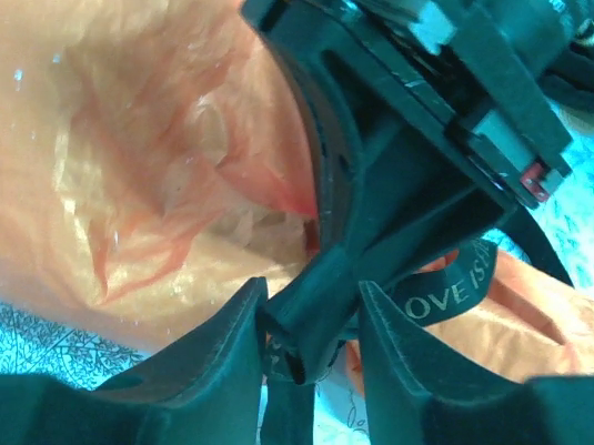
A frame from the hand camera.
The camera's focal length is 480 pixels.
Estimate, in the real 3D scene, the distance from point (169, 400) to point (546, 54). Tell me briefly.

From point (169, 400) to point (546, 54) it is 123 millimeters.

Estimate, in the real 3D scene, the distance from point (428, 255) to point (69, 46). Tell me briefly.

From point (428, 255) to point (69, 46) it is 159 millimeters.

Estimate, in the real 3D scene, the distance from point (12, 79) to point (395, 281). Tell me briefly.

From point (12, 79) to point (395, 281) it is 160 millimeters.

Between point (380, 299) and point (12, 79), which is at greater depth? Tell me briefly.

Of point (380, 299) and point (12, 79), the camera is farther from point (12, 79).

